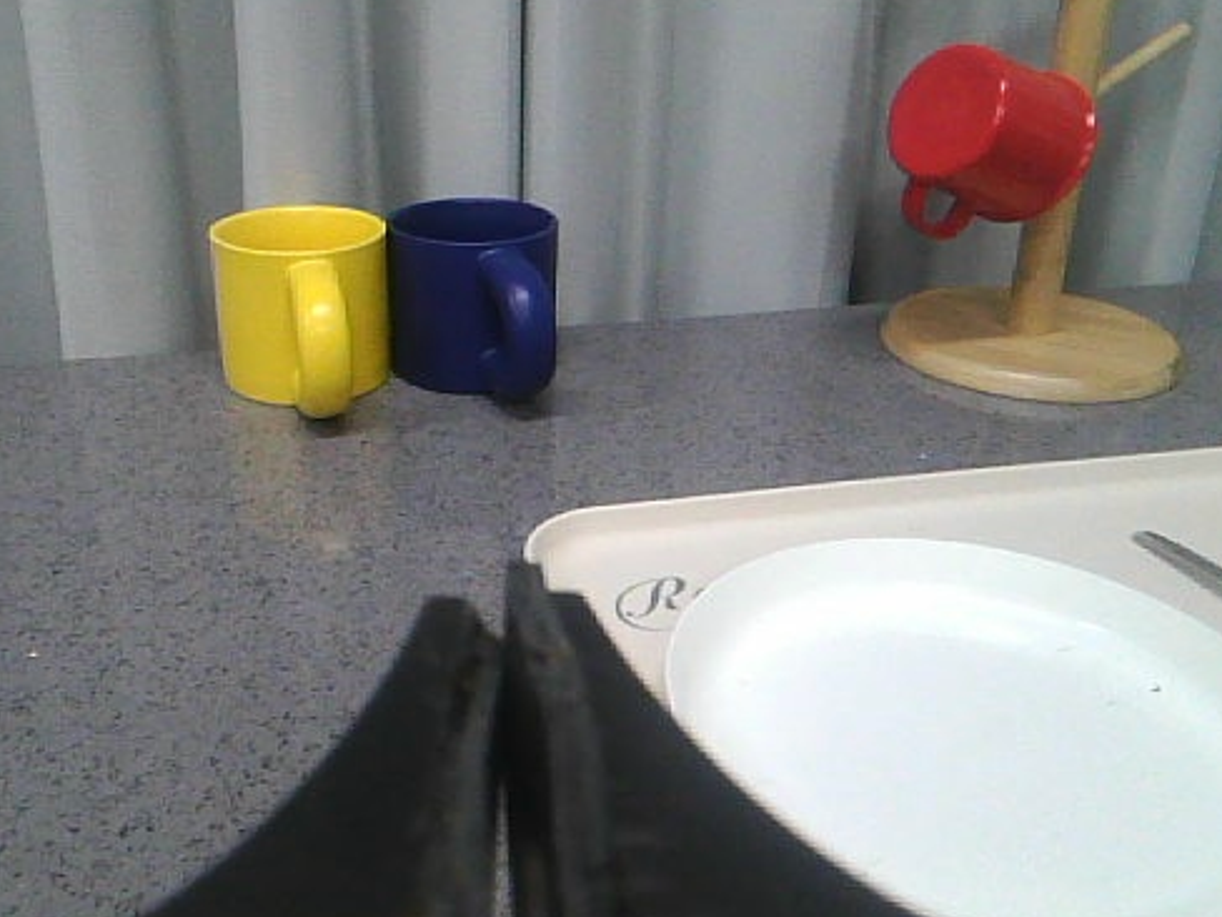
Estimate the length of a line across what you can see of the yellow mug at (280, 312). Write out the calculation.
Physical span ~ 8.3 cm
Edge pixels: (219, 315), (387, 308)
Apparent span = sqrt((387 - 219)**2 + (315 - 308)**2) = 168 px
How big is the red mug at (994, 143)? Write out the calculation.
Physical span ~ 8.4 cm
Edge pixels: (975, 46), (1010, 218)
Apparent span = sqrt((1010 - 975)**2 + (218 - 46)**2) = 176 px
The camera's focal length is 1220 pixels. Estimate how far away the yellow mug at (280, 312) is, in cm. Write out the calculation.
Distance = focal length * physical span / apparent span = 1220 * 8.3 / 168 = 60.3 cm
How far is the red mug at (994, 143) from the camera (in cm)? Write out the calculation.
Distance = focal length * physical span / apparent span = 1220 * 8.4 / 176 = 58.2 cm
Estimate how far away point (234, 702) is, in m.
0.40
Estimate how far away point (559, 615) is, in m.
0.11
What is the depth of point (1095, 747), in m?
0.37
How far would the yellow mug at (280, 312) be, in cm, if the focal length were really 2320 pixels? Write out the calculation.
Distance = focal length * physical span / apparent span = 2320 * 8.3 / 168 = 114.6 cm
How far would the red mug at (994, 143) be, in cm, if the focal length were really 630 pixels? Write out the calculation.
Distance = focal length * physical span / apparent span = 630 * 8.4 / 176 = 30.1 cm
